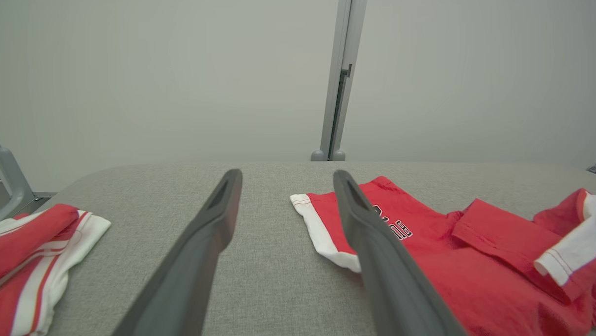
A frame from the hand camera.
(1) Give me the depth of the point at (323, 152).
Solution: The camera is separated from the point at (323, 152) by 30.4 in.
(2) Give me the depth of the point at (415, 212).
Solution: The camera is separated from the point at (415, 212) by 12.2 in.
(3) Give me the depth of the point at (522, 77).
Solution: The camera is separated from the point at (522, 77) by 26.8 in.
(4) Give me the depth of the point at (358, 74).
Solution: The camera is separated from the point at (358, 74) by 25.8 in.
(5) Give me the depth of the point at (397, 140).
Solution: The camera is separated from the point at (397, 140) by 30.3 in.
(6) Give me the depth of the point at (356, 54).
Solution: The camera is separated from the point at (356, 54) by 24.7 in.
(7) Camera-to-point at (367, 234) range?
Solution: The point at (367, 234) lies at roughly 2.9 in from the camera.
